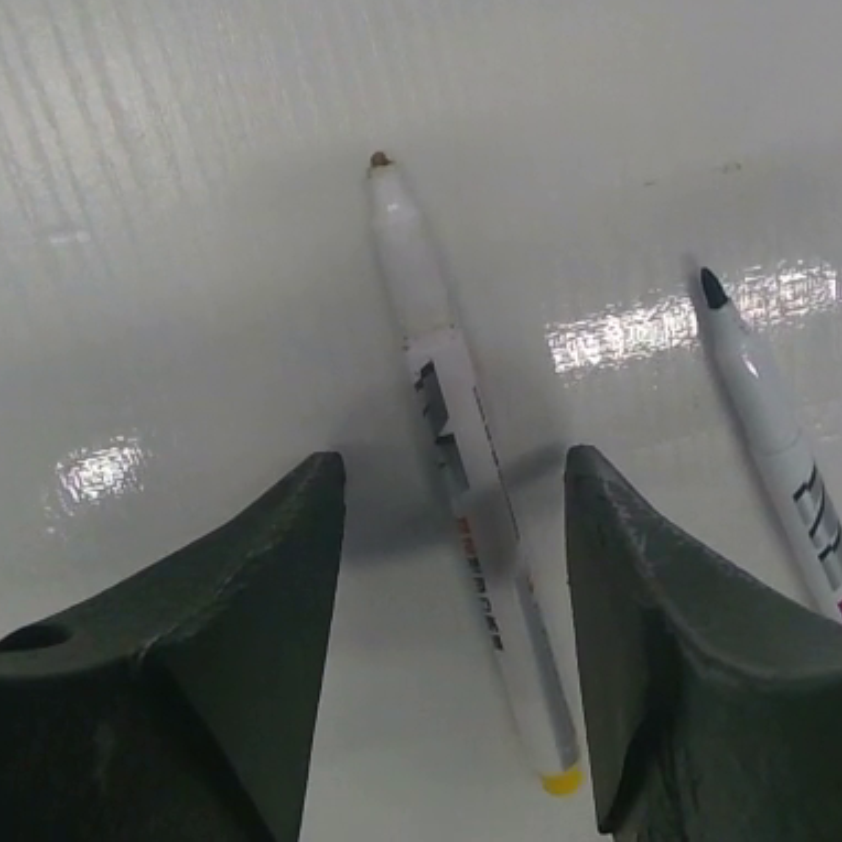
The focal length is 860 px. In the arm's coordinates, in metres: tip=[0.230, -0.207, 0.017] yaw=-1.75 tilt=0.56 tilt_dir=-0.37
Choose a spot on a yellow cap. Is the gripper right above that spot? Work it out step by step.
Yellow cap: at (560, 785)
Spot straight below the gripper: (453, 464)
Gap right in the picture ~ 0.021 m
Gap up in the picture ~ -0.072 m
Picture right, in the arm's axes = (cos(yaw), sin(yaw)) = (cos(-1.75), sin(-1.75)) = (-0.178, -0.984)
Picture up, in the arm's axes = (-sin(yaw), cos(yaw)) = (0.984, -0.178)
Move = gap right * picture right + gap up * picture up = 0.021 * (-0.178, -0.984) + (-0.072) * (0.984, -0.178) = (-0.075, -0.008) m
Goal = tip + move = (0.230, -0.207) + (-0.075, -0.008) = (0.155, -0.215) m
Length of the move = sqrt((-0.075)**2 + (-0.008)**2) = 0.075 m
Lined up (within 0.02 m)? 0.075 >= 0.02, so no
